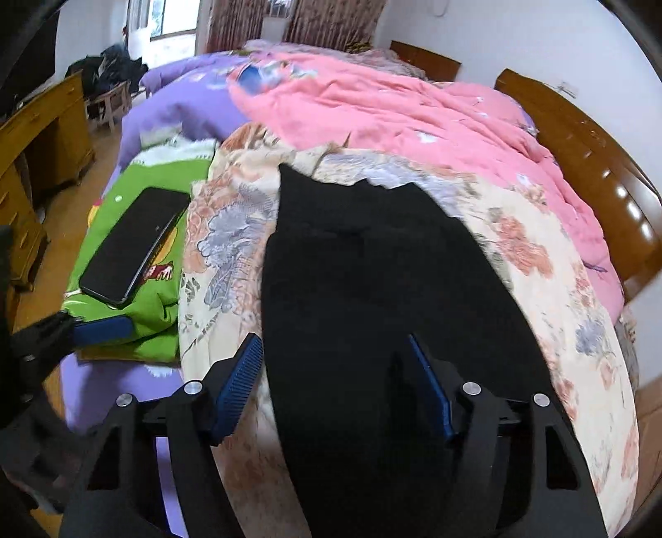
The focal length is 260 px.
viewer distance to the spot at (437, 397) ... 7.2 cm
the spot at (291, 444) camera distance ... 9.2 cm
depth to the spot at (368, 138) ... 38.8 cm
the spot at (283, 479) depth from viewpoint ... 9.4 cm
the spot at (333, 459) vs the spot at (274, 174) farther ... The spot at (274, 174)
